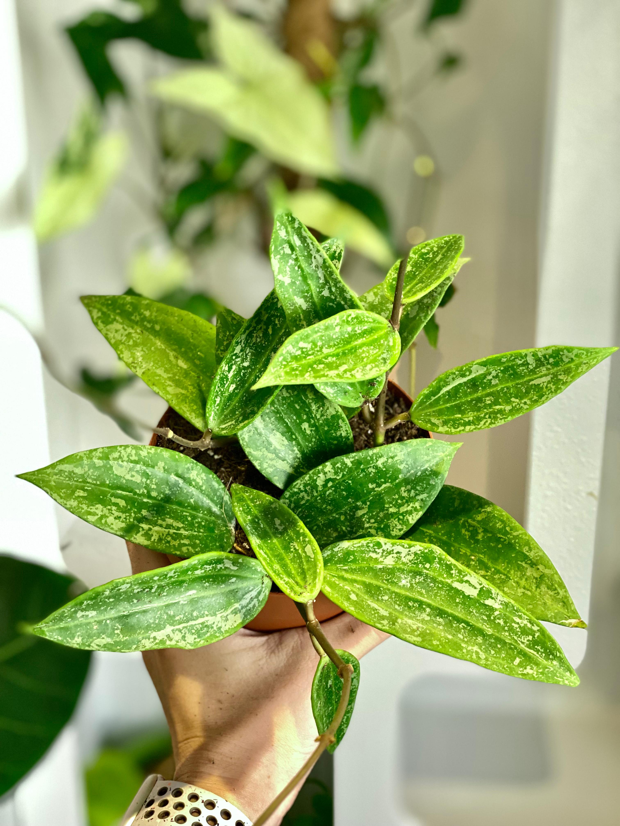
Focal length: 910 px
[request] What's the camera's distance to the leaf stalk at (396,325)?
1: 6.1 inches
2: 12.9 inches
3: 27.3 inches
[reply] 2
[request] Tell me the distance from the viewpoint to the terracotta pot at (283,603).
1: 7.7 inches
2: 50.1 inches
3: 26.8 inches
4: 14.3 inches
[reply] 4
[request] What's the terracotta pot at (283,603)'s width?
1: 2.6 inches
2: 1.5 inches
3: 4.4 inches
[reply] 3
